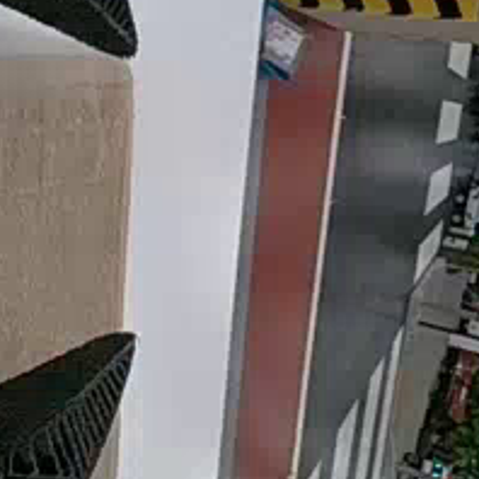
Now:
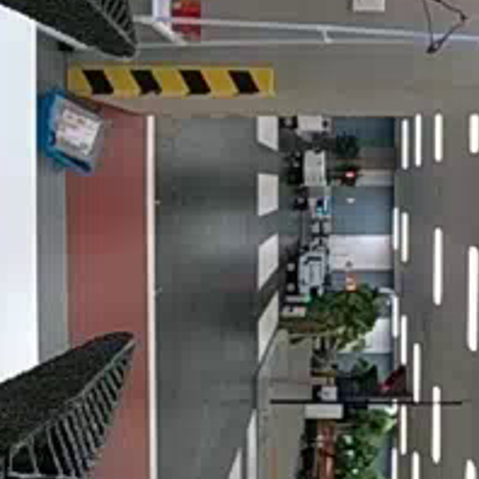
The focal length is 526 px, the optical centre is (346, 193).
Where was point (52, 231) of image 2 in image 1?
[251, 132]
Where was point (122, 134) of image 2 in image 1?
[321, 48]
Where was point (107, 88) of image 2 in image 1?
[314, 1]
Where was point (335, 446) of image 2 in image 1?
[472, 378]
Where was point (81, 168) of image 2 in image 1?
[281, 77]
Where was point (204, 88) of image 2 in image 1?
[406, 9]
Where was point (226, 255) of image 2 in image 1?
[399, 177]
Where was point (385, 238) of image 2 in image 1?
out of view
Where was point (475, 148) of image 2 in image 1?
out of view
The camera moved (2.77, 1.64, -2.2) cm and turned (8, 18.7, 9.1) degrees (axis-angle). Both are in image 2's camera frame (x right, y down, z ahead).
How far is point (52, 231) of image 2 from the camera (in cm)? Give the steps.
Same point in image 1: (251, 132)
Lens distortion: small
Without the rotation = (251, 132) rotated by (-8, -18.7, -9.1) degrees = (53, 236)
Shift in y = 236 - 231 = 5 px, too small to triangulate
Estimated depth ≈ 194.3 cm
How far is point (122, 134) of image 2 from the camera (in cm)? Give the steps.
Same point in image 1: (321, 48)
Lens distortion: small
Without the rotation = (321, 48) rotated by (-8, -18.7, -9.1) degrees = (125, 137)
Shift in x = 125 - 122 = 3 px, too small to triangulate
Estimated depth ≈ 262.4 cm
